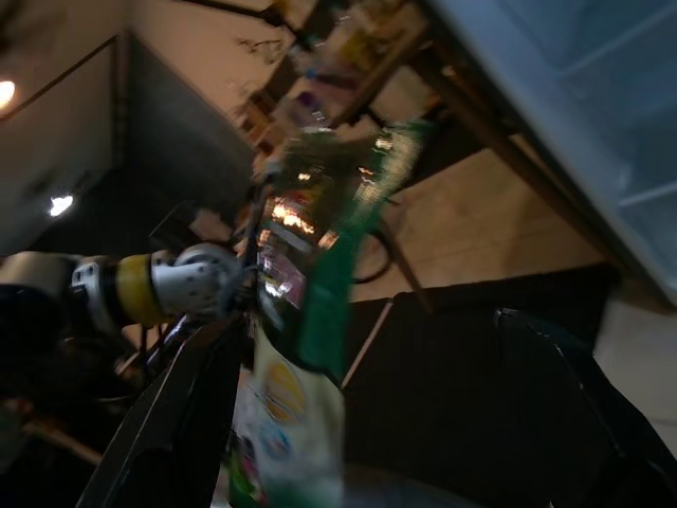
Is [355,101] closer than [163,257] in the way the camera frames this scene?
No

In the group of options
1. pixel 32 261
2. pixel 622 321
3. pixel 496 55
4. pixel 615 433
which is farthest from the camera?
pixel 622 321

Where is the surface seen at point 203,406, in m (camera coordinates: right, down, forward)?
(-0.024, 0.030, 0.078)

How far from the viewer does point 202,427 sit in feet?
0.252

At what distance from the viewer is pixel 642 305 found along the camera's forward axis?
867mm

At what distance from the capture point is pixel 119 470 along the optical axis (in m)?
0.062

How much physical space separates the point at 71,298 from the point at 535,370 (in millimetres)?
357

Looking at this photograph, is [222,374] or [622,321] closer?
[222,374]

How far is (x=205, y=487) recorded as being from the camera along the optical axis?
3.02 inches

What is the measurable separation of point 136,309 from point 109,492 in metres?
0.332

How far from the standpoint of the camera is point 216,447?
83mm

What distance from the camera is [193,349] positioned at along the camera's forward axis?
85mm

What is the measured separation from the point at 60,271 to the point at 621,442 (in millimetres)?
385

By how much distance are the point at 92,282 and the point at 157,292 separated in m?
0.050

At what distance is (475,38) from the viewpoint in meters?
0.543

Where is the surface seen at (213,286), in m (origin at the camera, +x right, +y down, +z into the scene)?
(-0.107, 0.036, 0.373)

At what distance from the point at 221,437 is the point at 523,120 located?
25.40 inches

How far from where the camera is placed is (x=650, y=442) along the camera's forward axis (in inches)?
2.60

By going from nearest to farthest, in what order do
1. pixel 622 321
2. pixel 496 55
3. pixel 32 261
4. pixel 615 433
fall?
pixel 615 433 < pixel 32 261 < pixel 496 55 < pixel 622 321

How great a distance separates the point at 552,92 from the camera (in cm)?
61.5

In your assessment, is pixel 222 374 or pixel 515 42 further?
pixel 515 42

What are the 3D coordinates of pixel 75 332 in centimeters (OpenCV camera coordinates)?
(-21.3, 7.2, 35.0)
